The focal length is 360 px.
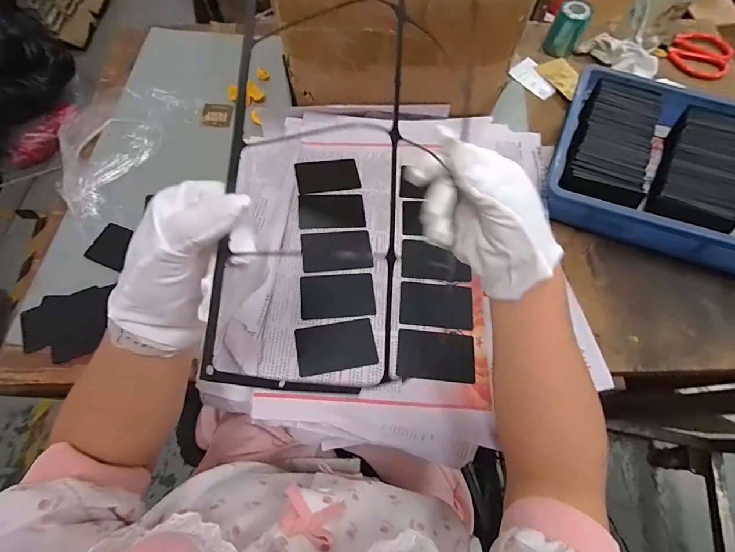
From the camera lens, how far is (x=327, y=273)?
0.431 m

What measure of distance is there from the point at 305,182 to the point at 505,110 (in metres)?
0.334

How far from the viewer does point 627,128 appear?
48.2 cm

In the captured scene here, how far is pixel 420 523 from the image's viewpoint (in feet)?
0.920

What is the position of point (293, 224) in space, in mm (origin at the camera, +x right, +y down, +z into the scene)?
(-92, -64, 446)

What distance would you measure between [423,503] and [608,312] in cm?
31.0

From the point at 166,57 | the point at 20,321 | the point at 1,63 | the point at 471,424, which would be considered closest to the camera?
the point at 471,424

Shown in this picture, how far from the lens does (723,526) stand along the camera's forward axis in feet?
2.737

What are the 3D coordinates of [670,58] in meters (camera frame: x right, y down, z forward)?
(0.500, -0.359, 0.593)

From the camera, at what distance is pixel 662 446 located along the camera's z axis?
993mm

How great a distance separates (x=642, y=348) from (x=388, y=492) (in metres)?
0.335

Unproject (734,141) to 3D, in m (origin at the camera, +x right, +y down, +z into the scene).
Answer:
(0.481, -0.176, 0.472)

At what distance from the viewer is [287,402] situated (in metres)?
0.357

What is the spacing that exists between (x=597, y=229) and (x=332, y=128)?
38.1 cm

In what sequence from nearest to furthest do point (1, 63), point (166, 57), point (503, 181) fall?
point (503, 181)
point (166, 57)
point (1, 63)

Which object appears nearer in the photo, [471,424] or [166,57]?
[471,424]

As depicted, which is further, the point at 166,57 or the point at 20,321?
the point at 166,57

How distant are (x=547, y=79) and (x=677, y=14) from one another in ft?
0.573

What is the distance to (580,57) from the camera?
597 mm

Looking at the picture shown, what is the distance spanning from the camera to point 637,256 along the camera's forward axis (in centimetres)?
46.8

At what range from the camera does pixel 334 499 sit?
0.276 metres

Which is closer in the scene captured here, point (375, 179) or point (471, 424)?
point (471, 424)

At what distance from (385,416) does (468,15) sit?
44.0cm
